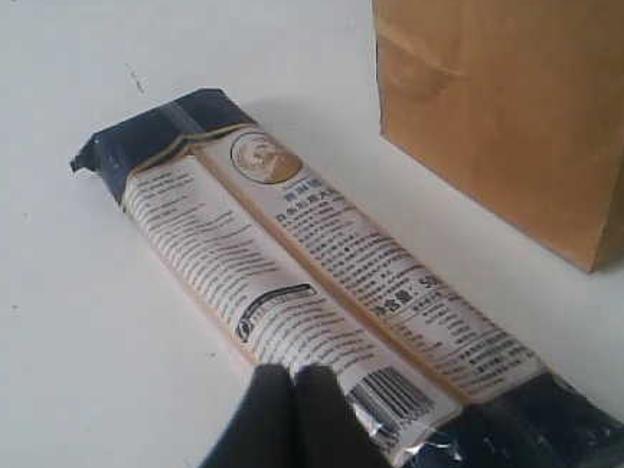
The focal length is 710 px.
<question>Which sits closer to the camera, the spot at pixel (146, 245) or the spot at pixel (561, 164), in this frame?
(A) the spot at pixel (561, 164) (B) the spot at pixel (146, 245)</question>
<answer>(A)</answer>
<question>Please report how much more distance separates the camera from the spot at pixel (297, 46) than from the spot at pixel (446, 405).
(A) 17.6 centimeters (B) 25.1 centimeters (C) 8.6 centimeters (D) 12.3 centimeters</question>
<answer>(B)</answer>
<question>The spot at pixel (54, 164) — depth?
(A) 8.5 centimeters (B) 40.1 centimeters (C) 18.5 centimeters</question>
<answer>(B)</answer>
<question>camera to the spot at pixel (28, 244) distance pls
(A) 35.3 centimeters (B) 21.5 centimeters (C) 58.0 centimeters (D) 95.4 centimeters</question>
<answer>(A)</answer>
